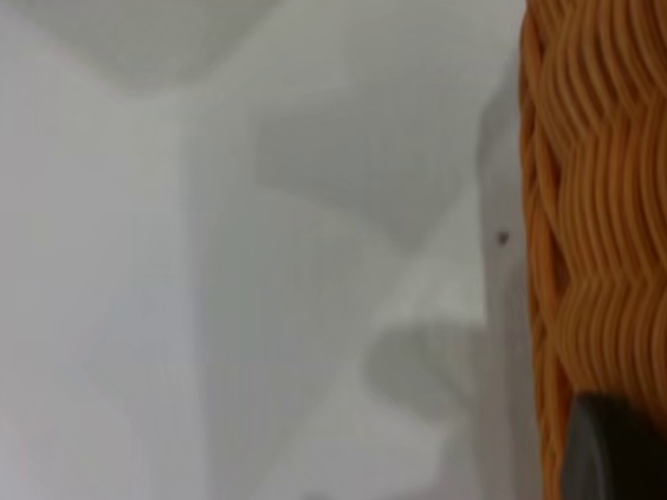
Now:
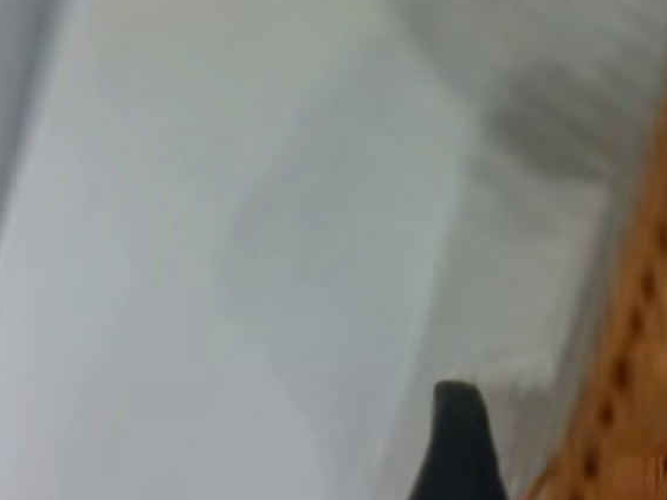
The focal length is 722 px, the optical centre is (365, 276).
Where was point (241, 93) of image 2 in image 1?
out of view
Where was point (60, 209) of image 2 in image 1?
out of view
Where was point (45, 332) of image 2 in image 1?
out of view
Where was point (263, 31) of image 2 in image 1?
out of view
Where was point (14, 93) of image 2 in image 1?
out of view
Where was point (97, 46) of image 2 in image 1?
out of view
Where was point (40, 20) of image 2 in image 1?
out of view
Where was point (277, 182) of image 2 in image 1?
out of view
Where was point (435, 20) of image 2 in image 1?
out of view
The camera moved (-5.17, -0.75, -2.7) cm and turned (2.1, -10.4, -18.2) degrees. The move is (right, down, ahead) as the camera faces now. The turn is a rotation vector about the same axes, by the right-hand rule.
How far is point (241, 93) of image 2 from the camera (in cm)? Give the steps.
Same point in image 1: out of view, so can't triangulate
Estimated depth ≈ 31.3 cm
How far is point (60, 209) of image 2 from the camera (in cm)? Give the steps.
Same point in image 1: out of view, so can't triangulate
Estimated depth ≈ 35.1 cm
